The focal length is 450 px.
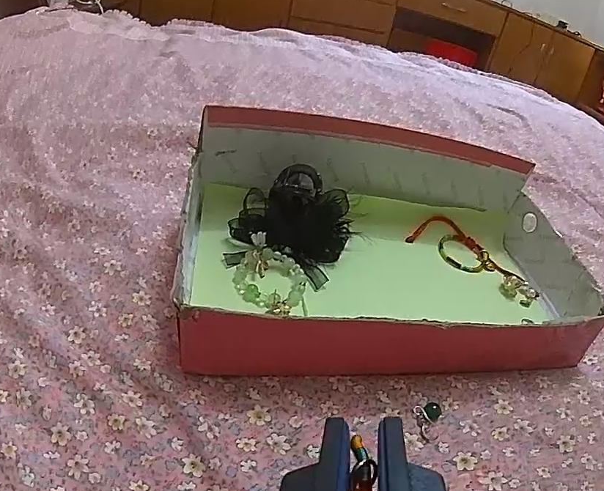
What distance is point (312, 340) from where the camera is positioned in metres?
0.212

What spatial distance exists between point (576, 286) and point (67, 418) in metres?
0.349

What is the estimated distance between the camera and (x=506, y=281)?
1.086 ft

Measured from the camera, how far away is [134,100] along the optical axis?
49.3 centimetres

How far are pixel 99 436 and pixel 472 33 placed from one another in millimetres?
2582

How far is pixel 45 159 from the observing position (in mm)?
385

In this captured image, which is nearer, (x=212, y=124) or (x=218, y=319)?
(x=218, y=319)

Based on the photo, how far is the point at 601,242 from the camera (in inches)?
17.06

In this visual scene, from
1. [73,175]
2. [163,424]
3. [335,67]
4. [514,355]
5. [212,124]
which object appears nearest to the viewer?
[163,424]

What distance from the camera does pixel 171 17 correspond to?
6.474 feet

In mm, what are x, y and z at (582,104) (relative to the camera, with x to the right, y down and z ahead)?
(1416, -809, 1957)

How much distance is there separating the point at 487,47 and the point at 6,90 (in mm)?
2362

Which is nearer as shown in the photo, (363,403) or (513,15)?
(363,403)

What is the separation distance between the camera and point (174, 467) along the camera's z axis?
0.181m

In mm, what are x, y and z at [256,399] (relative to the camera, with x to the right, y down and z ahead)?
(-24, 77, 218)

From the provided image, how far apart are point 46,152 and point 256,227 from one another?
25.3 centimetres

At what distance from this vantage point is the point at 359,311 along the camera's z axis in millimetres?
279
